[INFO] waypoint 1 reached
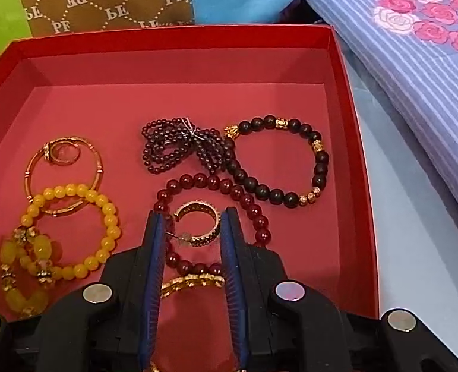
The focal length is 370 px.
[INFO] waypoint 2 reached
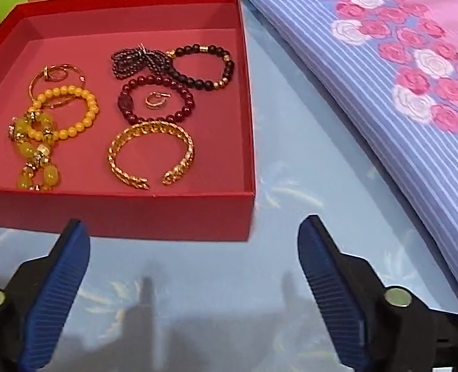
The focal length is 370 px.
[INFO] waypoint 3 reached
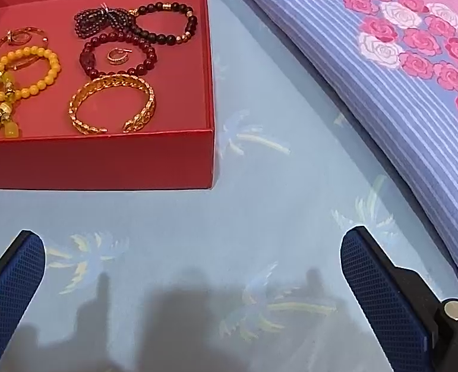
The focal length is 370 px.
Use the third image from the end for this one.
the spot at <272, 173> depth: 21 centimeters
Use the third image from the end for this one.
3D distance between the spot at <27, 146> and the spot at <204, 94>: 13 centimeters
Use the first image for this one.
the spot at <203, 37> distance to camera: 23 centimeters
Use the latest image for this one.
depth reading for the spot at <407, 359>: 7 centimeters
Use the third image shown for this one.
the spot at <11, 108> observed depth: 23 centimeters
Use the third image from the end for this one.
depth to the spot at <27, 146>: 23 centimeters
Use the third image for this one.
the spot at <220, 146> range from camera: 23 centimeters
